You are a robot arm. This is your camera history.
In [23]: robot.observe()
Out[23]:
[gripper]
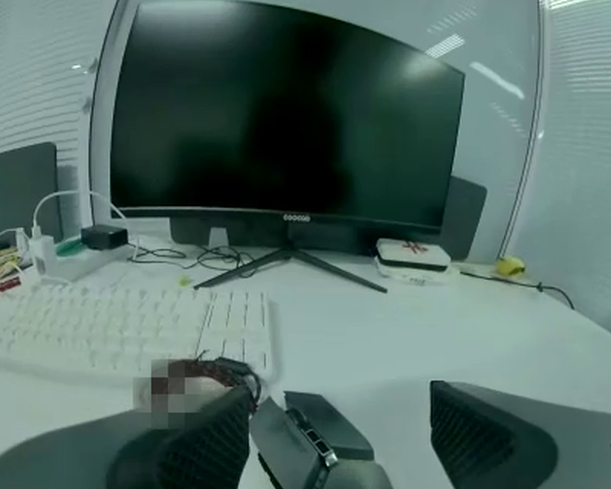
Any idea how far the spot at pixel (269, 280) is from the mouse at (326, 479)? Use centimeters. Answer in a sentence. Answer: I'd say 33.2 centimetres.
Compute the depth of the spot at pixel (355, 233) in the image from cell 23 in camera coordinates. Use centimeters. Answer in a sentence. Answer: It's about 52.4 centimetres away.
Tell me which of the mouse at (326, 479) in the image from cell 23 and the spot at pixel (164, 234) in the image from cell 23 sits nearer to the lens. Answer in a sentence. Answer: The mouse at (326, 479) in the image from cell 23 is the nearer one.
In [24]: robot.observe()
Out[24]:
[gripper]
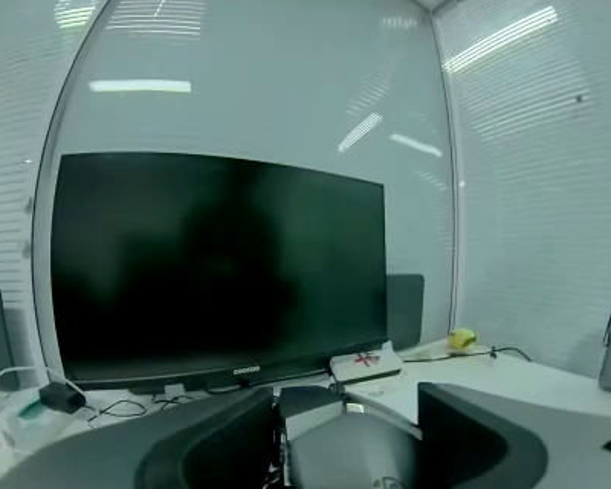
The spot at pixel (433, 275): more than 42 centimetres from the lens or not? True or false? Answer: True
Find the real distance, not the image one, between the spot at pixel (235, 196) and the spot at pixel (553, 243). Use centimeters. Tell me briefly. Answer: Somewhere around 84.5 centimetres.
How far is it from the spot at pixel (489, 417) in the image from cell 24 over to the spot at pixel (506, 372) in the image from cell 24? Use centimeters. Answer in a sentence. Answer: I get 67.7 centimetres.
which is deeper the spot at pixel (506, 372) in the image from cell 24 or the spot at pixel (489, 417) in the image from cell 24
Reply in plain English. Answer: Looks like the spot at pixel (506, 372) in the image from cell 24.
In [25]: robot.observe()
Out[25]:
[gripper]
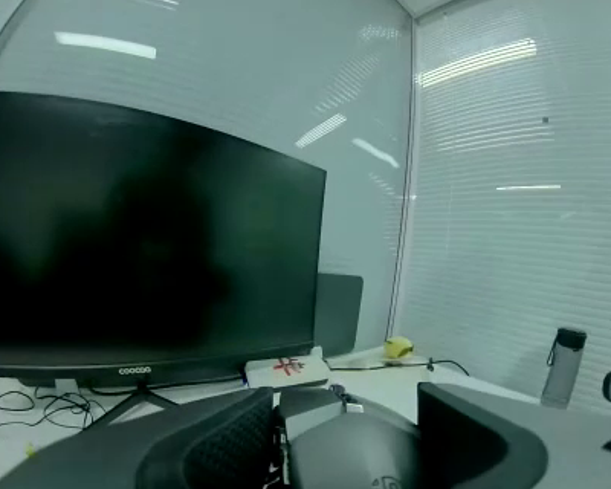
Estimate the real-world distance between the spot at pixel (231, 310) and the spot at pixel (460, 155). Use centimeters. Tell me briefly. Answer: Approximately 85.0 centimetres.
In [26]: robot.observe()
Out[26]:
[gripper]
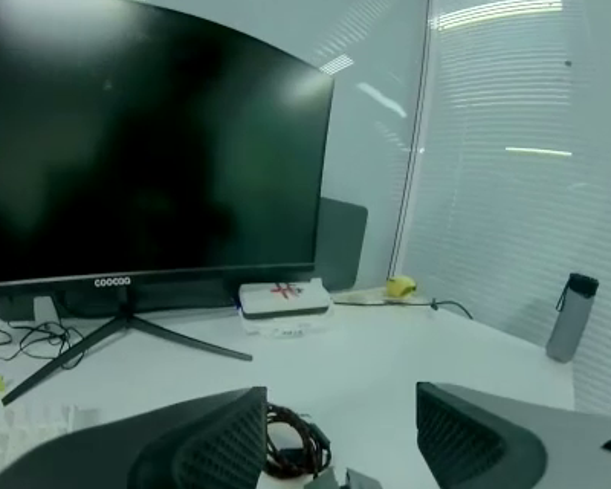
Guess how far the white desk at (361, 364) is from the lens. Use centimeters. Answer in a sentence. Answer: That's 32.1 centimetres.
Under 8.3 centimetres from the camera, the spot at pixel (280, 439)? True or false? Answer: False
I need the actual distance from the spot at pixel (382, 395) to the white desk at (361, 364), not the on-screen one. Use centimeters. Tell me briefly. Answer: Looks like 7.1 centimetres.
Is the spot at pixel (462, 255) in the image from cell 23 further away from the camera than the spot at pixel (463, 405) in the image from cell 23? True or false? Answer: True
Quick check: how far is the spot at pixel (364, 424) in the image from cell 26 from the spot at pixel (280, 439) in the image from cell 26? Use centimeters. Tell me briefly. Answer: Estimated: 9.5 centimetres.
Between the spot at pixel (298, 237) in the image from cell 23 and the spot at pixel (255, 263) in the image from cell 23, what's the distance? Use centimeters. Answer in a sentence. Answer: The distance is about 13.1 centimetres.
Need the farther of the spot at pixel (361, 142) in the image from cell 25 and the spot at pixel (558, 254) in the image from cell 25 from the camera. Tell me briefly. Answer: the spot at pixel (361, 142) in the image from cell 25
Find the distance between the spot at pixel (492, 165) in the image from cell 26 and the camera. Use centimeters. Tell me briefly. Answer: Approximately 54.7 centimetres.
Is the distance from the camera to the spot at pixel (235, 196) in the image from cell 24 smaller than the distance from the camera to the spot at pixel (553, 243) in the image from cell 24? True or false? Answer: True
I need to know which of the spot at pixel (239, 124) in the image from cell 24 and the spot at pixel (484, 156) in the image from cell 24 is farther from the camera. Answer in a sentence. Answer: The spot at pixel (484, 156) in the image from cell 24 is the more distant one.
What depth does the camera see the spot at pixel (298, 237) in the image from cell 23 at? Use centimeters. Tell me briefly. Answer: Estimated at 51.9 centimetres.
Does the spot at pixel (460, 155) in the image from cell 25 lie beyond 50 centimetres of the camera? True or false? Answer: True
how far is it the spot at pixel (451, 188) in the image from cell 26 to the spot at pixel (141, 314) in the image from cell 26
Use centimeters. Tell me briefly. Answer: Looks like 87.3 centimetres.
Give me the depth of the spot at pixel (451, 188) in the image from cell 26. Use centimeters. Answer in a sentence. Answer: The spot at pixel (451, 188) in the image from cell 26 sits about 66.2 centimetres away.
